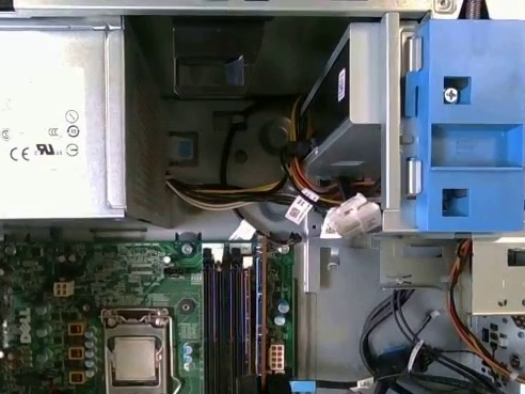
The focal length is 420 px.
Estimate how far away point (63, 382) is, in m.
0.32
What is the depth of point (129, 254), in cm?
31.6
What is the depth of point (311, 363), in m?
0.34
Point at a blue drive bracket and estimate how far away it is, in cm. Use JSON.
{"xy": [466, 96], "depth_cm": 16.4}
